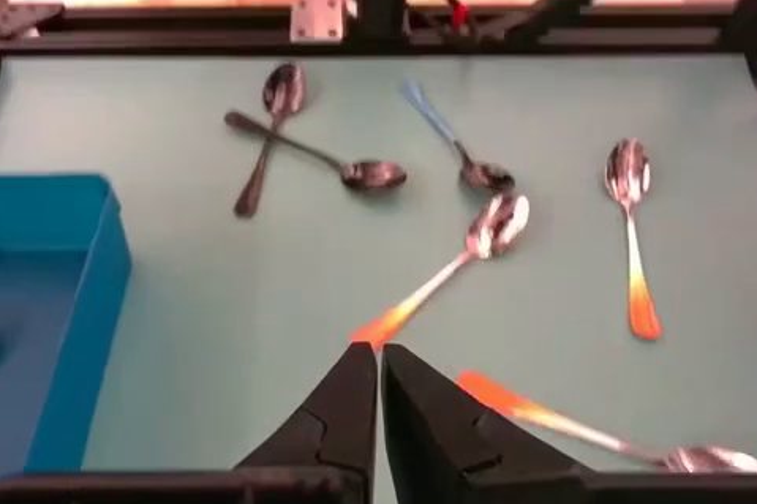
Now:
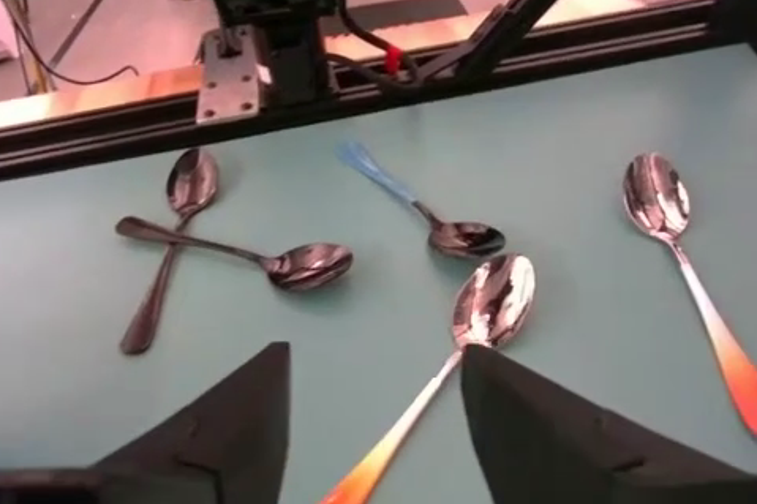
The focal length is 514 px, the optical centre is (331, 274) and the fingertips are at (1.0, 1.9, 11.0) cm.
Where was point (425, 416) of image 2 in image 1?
[440, 290]
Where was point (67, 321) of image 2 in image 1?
[190, 185]
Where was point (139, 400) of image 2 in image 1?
[249, 248]
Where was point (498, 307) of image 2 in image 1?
[500, 228]
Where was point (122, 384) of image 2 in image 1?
[235, 236]
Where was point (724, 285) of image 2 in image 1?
[653, 244]
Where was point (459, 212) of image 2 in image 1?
[486, 155]
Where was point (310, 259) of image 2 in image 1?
[378, 172]
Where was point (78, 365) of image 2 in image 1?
[202, 218]
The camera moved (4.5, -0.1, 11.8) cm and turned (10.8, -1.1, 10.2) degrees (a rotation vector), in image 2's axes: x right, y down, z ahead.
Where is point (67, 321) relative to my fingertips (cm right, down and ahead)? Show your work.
Match in image 1: (190, 185)
Lens distortion: small
With the camera's turn undone = (190, 185) rotated by (-10.8, 1.1, -10.2) degrees = (197, 307)
Parallax in x = 197 - 67 = 130 px
Pixels from centre = 197 - 331 = -134 px
Depth = (focal length * move right - pixels from centre * move ahead) / parallax = (514 * 4.5 - (-134) * 11.8) / 130 = (2313 - (-1581.2)) / 130 = 3894.2 / 130 = 30.0 cm
Right of the camera = (x - centre x) * depth / focal length = (67 - 331) * 30.0 / 514 = -15.4 cm
Down from the camera = (y - centre y) * depth / focal length = (321 - 274) * 30.0 / 514 = 2.7 cm
Offset = (right, down, depth) - fingertips = (-15.4, 2.7, 30.0) - (1.0, 1.9, 11.0) = (-16.4, 0.8, 19.0) cm
Between the fingers? no
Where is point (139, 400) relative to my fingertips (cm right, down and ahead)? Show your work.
Match in image 1: (249, 248)
Lens distortion: small
With the camera's turn undone = (249, 248) rotated by (-10.8, 1.1, -10.2) degrees = (264, 359)
Parallax in x = 264 - 139 = 125 px
Pixels from centre = 264 - 331 = -67 px
Depth = (focal length * move right - pixels from centre * move ahead) / parallax = (514 * 4.5 - (-67) * 11.8) / 125 = (2313 - (-790.6)) / 125 = 3103.6 / 125 = 24.8 cm
Right of the camera = (x - centre x) * depth / focal length = (139 - 331) * 24.8 / 514 = -9.3 cm
Down from the camera = (y - centre y) * depth / focal length = (400 - 274) * 24.8 / 514 = 6.1 cm
Offset = (right, down, depth) - fingertips = (-9.3, 6.1, 24.8) - (1.0, 1.9, 11.0) = (-10.3, 4.2, 13.8) cm
Between the fingers? no
